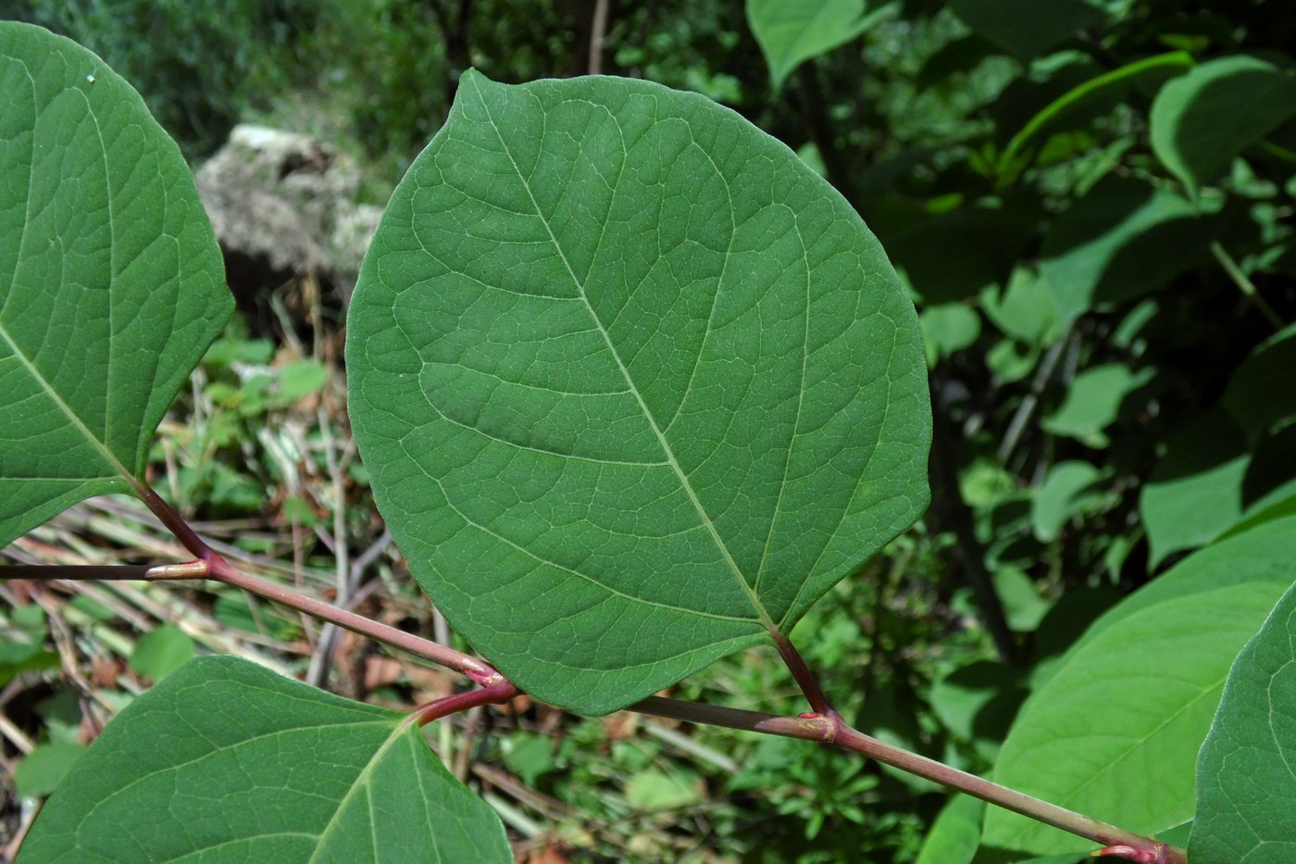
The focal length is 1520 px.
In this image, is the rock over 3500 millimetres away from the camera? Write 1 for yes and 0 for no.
0
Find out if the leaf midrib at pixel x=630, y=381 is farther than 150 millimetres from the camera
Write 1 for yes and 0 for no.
1
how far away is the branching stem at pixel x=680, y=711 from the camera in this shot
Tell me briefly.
261 millimetres from the camera.
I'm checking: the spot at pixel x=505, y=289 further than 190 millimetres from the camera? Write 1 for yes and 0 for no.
1
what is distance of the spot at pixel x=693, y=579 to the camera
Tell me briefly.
Roughly 266 millimetres.
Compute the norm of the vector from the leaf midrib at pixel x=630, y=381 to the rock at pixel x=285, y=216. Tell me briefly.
About 1404 millimetres.
